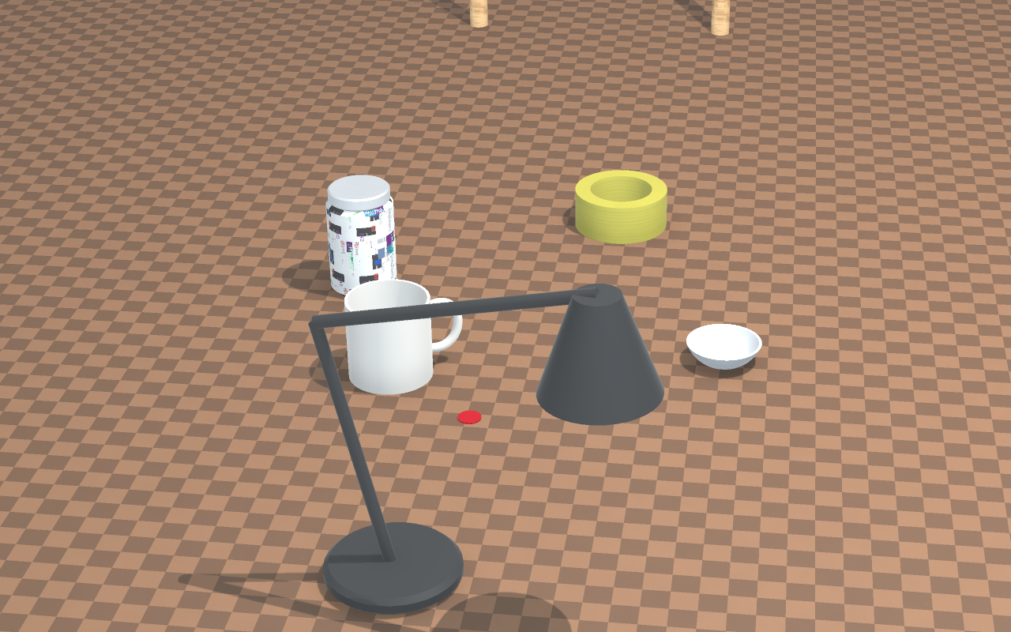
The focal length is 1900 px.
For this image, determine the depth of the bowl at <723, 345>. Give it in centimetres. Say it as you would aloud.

Two hundred seven centimetres

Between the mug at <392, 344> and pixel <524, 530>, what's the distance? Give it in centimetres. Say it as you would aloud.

Twenty-nine centimetres

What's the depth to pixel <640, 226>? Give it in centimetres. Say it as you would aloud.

Two hundred thirty centimetres

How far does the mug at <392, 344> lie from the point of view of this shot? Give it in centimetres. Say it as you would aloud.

One hundred ninety-seven centimetres

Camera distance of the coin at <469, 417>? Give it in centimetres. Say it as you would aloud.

One hundred ninety-six centimetres

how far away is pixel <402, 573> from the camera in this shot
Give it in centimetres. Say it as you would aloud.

One hundred sixty-nine centimetres

